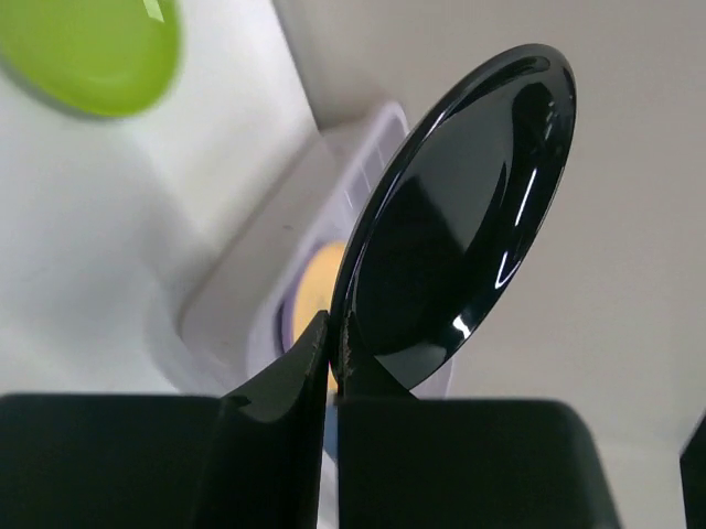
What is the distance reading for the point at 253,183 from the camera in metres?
0.461

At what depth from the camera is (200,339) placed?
1.175 feet

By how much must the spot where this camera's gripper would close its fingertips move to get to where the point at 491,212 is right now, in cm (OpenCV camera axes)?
(7.2, -4.3, 5.6)

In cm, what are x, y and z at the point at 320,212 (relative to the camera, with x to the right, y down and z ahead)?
(-2.8, -4.9, 37.6)

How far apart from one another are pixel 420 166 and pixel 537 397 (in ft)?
2.967

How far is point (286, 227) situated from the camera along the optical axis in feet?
1.271

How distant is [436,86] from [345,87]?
0.116 m

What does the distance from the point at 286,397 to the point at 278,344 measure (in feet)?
1.467

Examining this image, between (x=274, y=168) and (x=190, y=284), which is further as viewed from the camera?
(x=274, y=168)

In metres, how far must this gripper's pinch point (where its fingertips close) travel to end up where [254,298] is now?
0.187

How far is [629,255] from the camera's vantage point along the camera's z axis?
58.0cm

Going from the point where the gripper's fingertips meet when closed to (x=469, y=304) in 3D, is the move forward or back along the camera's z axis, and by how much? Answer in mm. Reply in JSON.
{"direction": "forward", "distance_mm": 74}

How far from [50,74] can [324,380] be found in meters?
0.294

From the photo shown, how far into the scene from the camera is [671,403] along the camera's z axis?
2.534ft

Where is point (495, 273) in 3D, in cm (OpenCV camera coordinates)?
(7.4, 0.3, 22.4)

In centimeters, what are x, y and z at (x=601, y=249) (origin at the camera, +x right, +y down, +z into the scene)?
(34.2, -2.6, 59.2)

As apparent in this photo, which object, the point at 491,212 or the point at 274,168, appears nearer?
the point at 491,212

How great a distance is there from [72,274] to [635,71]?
0.530 meters

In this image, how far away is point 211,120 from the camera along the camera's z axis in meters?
0.402

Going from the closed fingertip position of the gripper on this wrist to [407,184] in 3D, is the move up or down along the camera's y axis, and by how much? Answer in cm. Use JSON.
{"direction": "up", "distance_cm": 4.6}

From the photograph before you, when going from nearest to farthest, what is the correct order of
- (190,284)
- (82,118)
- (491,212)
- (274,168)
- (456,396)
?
(491,212)
(82,118)
(190,284)
(274,168)
(456,396)

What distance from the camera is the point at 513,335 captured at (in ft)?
2.622

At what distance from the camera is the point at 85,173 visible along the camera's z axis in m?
0.301

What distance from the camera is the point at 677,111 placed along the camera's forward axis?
1.428ft

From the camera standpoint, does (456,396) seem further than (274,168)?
Yes

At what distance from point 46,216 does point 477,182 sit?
0.271 meters

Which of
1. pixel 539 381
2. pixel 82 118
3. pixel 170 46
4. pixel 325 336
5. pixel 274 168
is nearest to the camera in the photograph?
pixel 325 336
